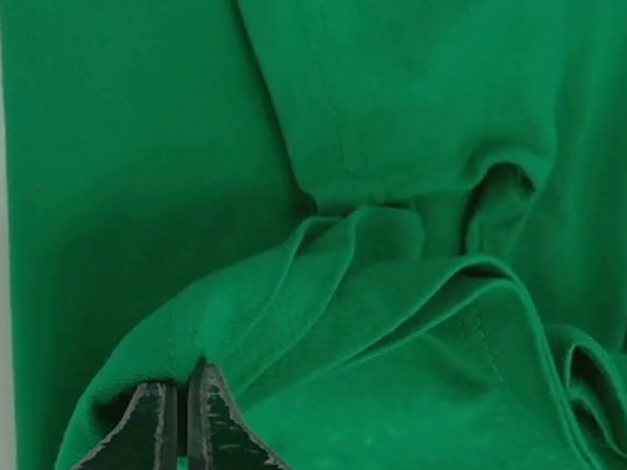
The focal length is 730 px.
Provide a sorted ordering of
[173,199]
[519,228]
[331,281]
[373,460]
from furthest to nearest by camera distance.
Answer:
[519,228], [373,460], [173,199], [331,281]

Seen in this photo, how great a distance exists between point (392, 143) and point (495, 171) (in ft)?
0.128

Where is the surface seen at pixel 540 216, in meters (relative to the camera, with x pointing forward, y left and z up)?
(0.241, -0.069, 0.005)

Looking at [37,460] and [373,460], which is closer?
[37,460]

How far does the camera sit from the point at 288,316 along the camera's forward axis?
0.509 feet

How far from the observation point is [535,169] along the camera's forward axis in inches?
8.90

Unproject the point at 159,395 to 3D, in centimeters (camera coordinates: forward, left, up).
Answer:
(12.0, 2.6, -2.7)

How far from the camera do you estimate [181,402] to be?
11.9 centimetres

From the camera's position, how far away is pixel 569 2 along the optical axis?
23.1cm

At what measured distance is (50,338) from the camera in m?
0.171

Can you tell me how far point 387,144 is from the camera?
20.5cm

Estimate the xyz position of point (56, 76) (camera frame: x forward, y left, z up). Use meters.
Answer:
(0.167, 0.061, 0.038)

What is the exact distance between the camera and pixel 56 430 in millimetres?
171

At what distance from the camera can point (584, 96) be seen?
9.52 inches

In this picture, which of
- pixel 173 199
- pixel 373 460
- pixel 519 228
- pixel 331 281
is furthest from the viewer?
pixel 519 228

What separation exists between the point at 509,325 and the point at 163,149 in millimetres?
97

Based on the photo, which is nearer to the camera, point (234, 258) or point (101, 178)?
point (101, 178)

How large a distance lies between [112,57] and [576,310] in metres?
0.168

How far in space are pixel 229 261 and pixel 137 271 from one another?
0.084 feet

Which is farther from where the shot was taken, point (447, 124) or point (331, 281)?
point (447, 124)

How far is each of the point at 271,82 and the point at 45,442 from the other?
0.356 ft

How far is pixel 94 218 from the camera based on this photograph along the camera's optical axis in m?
0.175

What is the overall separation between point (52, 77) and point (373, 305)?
0.092 meters
